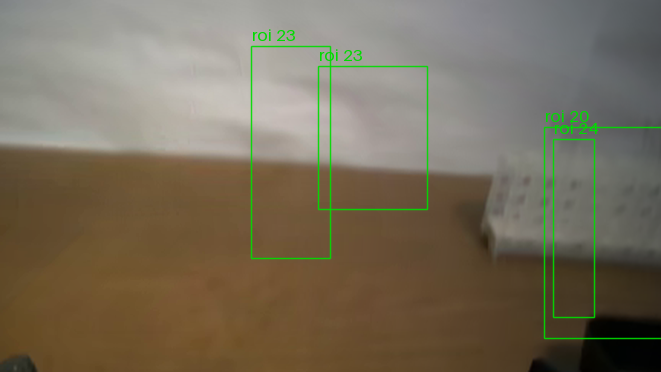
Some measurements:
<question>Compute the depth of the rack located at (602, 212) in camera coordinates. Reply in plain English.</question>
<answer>From the lens, the rack located at (602, 212) is about 0.470 m away.</answer>
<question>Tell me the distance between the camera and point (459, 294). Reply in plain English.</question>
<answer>Along the camera's viewing axis, point (459, 294) is 0.425 m out.</answer>
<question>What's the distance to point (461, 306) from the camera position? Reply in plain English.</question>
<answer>From the lens, point (461, 306) is about 0.410 m away.</answer>
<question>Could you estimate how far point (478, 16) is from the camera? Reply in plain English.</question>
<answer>The camera depth at point (478, 16) is 0.574 m.</answer>
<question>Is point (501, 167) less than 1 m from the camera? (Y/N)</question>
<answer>Y</answer>
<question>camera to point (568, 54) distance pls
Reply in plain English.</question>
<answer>The distance between the lens and point (568, 54) is 0.594 m.</answer>
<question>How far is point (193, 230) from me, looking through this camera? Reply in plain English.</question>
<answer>Point (193, 230) lies at roughly 0.475 m from the camera.</answer>
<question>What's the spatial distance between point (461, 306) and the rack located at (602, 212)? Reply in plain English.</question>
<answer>The direct distance between point (461, 306) and the rack located at (602, 212) works out to 0.167 m.</answer>
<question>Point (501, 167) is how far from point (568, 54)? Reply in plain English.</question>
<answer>Going straight from point (568, 54) to point (501, 167) covers 0.201 m.</answer>
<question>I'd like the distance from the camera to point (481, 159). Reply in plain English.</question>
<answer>Looking through the camera, point (481, 159) is about 0.646 m away.</answer>
